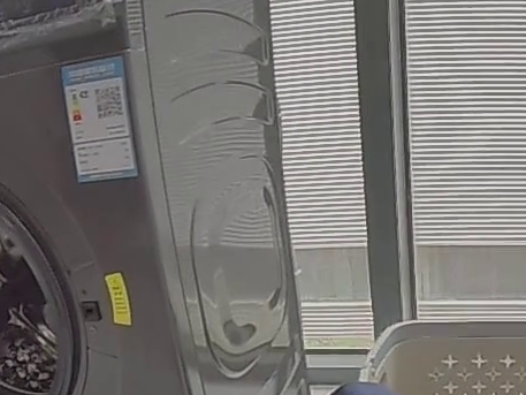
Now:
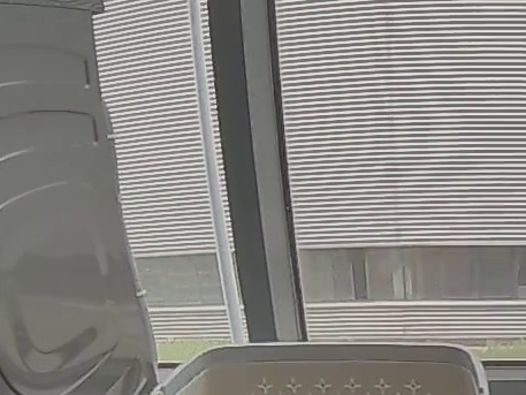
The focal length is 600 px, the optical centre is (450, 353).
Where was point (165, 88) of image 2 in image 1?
[289, 73]
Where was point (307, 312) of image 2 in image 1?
[419, 299]
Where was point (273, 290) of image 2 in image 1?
[401, 275]
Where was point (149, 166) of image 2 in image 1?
hidden
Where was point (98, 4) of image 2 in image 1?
out of view
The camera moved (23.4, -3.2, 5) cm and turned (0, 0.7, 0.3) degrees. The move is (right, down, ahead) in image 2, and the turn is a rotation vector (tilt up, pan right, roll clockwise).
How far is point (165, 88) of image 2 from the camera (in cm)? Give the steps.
Match in image 1: (289, 73)
Lens distortion: too large to triangulate
Depth by eye ≈ 109.6 cm
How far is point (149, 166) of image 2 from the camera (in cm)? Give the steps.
Match in image 1: hidden, so can't triangulate
Depth by eye ≈ 116.9 cm
